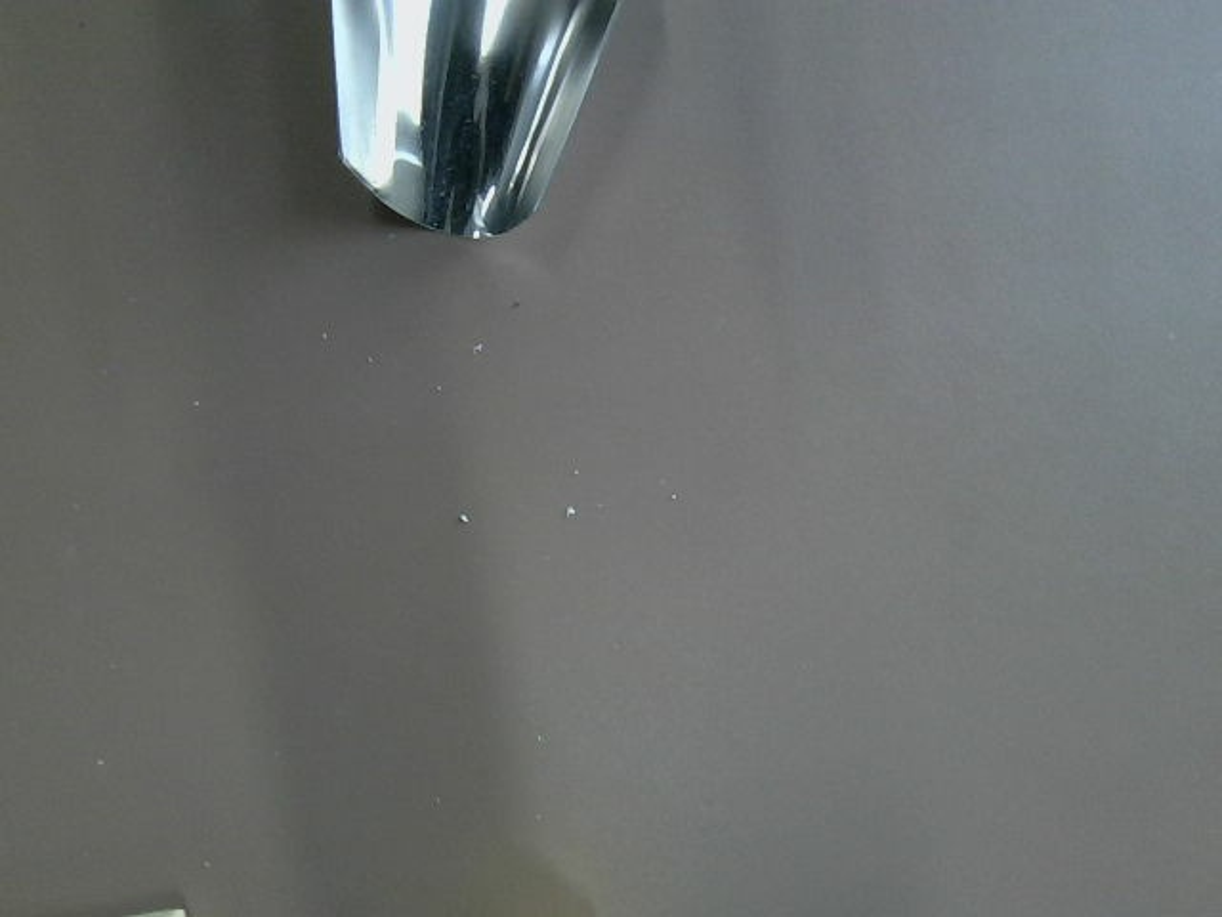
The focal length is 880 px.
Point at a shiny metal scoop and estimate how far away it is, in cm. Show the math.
Pixel: (461, 90)
Opposite edges: (340, 118), (573, 118)
Size in pixels = 573 - 340 = 233 px
True size ~ 7.6 cm
Distance = focal length * true size / size in pixels = 880 * 7.6 / 233 = 28.7 cm
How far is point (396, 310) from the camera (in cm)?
32.0
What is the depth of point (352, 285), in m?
0.32
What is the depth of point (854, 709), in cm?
32.9
